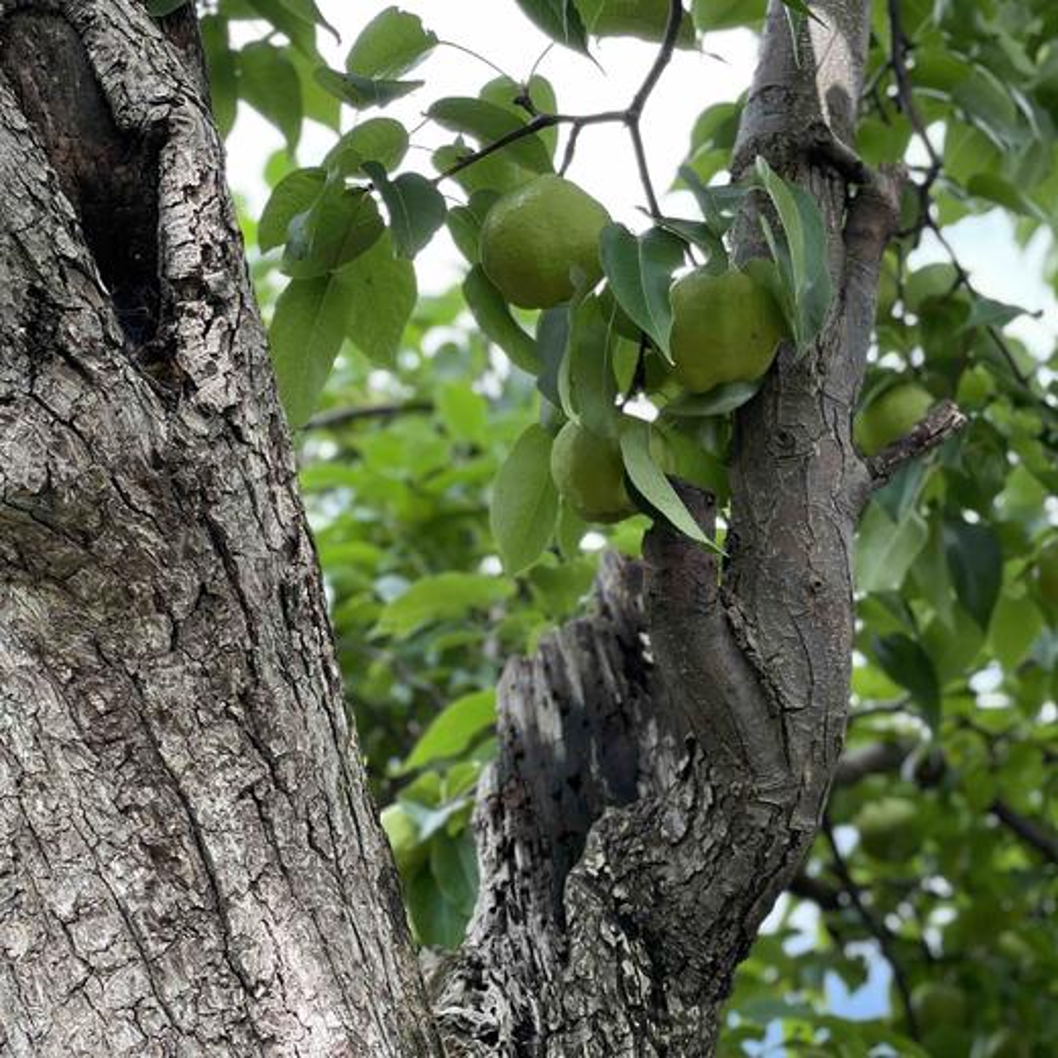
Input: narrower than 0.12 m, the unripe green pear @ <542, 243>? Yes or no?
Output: yes
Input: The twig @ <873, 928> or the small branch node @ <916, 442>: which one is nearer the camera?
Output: small branch node
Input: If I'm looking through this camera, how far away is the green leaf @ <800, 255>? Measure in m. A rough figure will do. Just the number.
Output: 1.1
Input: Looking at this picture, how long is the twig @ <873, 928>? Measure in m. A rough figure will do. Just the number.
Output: 0.2
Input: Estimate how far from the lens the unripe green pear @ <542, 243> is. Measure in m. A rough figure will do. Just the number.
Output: 1.2
